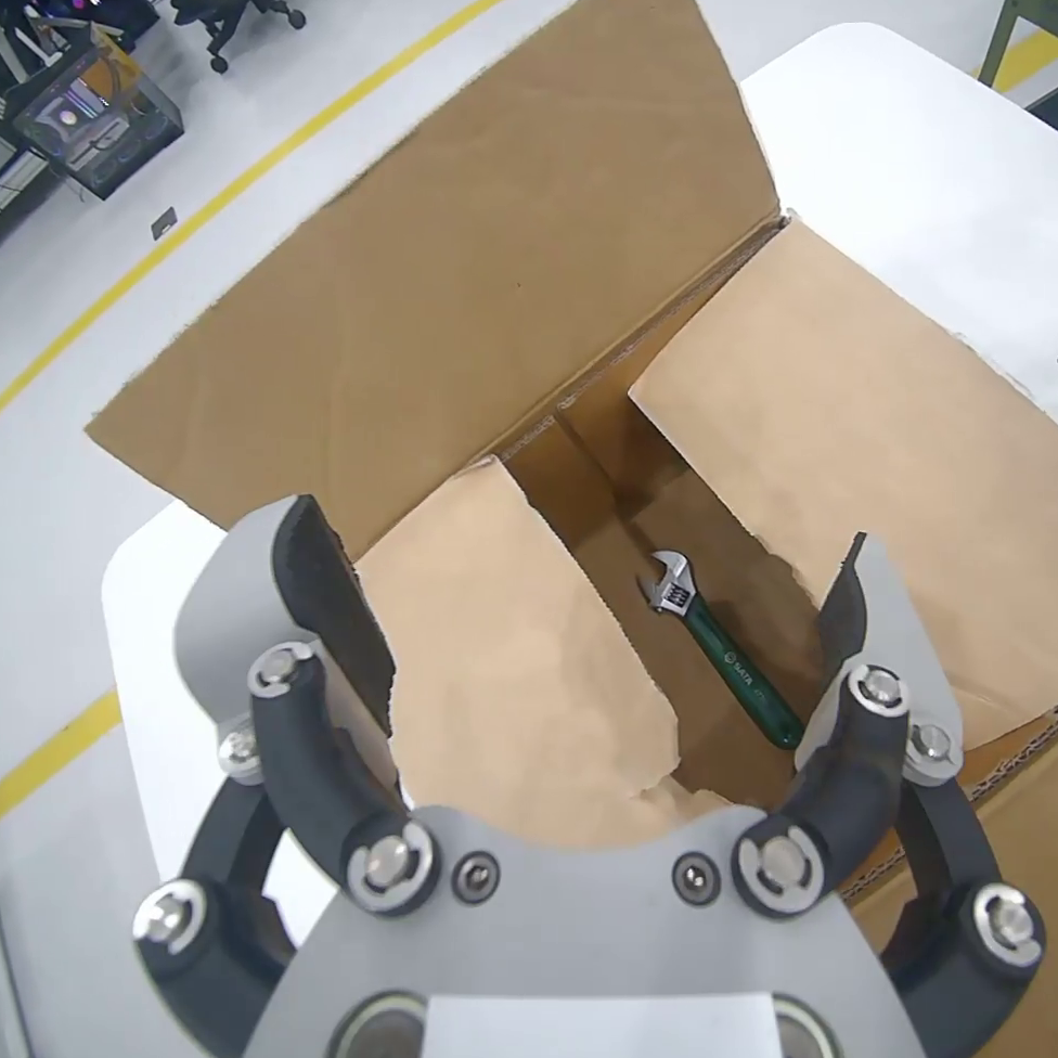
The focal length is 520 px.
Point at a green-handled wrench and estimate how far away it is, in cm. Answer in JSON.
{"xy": [721, 653], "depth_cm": 34.6}
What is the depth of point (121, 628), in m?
0.511
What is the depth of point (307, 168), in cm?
165.1
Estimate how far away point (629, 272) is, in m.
0.243
